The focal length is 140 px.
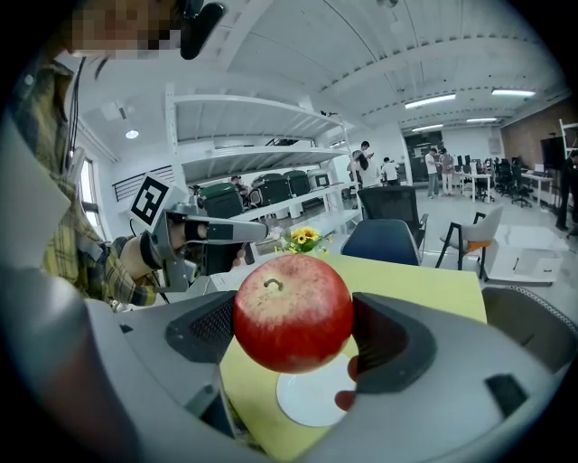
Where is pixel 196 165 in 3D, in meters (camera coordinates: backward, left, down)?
(-0.685, 0.588, -0.389)

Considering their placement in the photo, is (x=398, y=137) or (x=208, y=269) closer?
(x=208, y=269)

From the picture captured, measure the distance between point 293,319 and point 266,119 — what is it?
1.53 metres

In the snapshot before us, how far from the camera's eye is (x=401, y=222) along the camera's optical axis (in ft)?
2.04

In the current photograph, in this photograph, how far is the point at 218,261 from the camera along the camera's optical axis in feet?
0.65

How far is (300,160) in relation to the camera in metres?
1.50

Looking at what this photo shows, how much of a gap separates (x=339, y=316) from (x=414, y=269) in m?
0.49

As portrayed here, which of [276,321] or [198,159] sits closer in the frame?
[276,321]

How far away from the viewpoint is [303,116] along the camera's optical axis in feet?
3.84

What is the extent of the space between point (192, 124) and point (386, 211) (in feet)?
5.59

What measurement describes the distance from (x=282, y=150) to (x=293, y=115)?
0.55 metres

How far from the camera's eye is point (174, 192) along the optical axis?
15.6cm

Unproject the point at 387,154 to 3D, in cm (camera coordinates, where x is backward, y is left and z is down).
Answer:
(-378.3, -325.1, -256.3)

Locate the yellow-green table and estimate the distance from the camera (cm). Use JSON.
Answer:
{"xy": [405, 280], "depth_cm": 33.2}

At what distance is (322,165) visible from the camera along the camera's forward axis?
2.05m

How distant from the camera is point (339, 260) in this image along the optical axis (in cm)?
55.4

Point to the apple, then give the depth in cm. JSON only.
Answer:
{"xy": [292, 312], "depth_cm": 6.3}

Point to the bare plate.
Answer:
(311,400)

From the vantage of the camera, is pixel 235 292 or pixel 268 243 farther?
pixel 268 243

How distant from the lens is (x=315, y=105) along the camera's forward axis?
6.135ft
